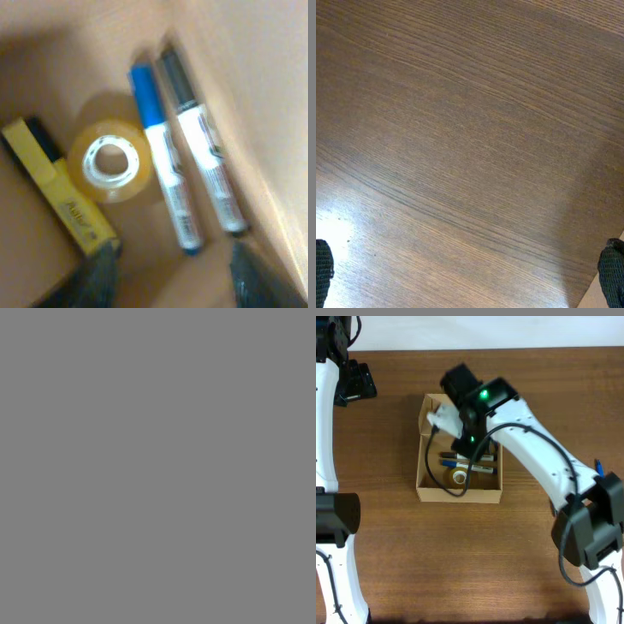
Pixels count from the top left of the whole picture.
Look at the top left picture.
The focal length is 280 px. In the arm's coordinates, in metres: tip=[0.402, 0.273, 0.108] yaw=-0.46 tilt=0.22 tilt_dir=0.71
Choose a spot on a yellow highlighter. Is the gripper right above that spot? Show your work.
Yellow highlighter: at (58, 192)
Where the gripper would land: (163, 172)
Gap right in the picture ≈ -0.071 m
Gap up in the picture ≈ -0.014 m
Picture right, in the arm's axes = (cos(yaw), sin(yaw)) = (cos(-0.46), sin(-0.46)) = (0.896, -0.444)
Picture up, in the arm's axes = (-sin(yaw), cos(yaw)) = (0.444, 0.896)
Move = gap right × picture right + gap up × picture up = -0.071 × (0.896, -0.444) + (-0.014) × (0.444, 0.896) = (-0.070, 0.019) m
Goal = tip + move = (0.402, 0.273) + (-0.070, 0.019) = (0.332, 0.292) m
Distance to move = √((-0.070)² + 0.019²) = 0.073 m
Lined up (within 0.02 m)? 0.073 ≥ 0.02, so no
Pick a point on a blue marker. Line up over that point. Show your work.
Blue marker: at (160, 167)
Where the gripper would land: (163, 172)
Gap right in the picture ≈ -0.003 m
Gap up in the picture ≈ 0.003 m
Picture right, in the arm's axes = (cos(yaw), sin(yaw)) = (cos(-0.46), sin(-0.46)) = (0.896, -0.444)
Picture up, in the arm's axes = (-sin(yaw), cos(yaw)) = (0.444, 0.896)
Move = gap right × picture right + gap up × picture up = -0.003 × (0.896, -0.444) + 0.003 × (0.444, 0.896) = (-0.001, 0.004) m
Goal = tip + move = (0.402, 0.273) + (-0.001, 0.004) = (0.401, 0.277) m
Distance to move = √((-0.001)² + 0.004²) = 0.004 m
Lined up before the move (within 0.02 m)? 0.004 < 0.02, so yes
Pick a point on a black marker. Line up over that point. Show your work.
Black marker: at (199, 150)
Where the gripper would land: (163, 172)
Gap right in the picture ≈ 0.025 m
Gap up in the picture ≈ 0.013 m
Picture right, in the arm's axes = (cos(yaw), sin(yaw)) = (cos(-0.46), sin(-0.46)) = (0.896, -0.444)
Picture up, in the arm's axes = (-sin(yaw), cos(yaw)) = (0.444, 0.896)
Move = gap right × picture right + gap up × picture up = 0.025 × (0.896, -0.444) + 0.013 × (0.444, 0.896) = (0.028, 0.001) m
Goal = tip + move = (0.402, 0.273) + (0.028, 0.001) = (0.430, 0.274) m
Distance to move = √(0.028² + 0.001²) = 0.028 m
Lined up before the move (within 0.02 m)? 0.028 ≥ 0.02, so no
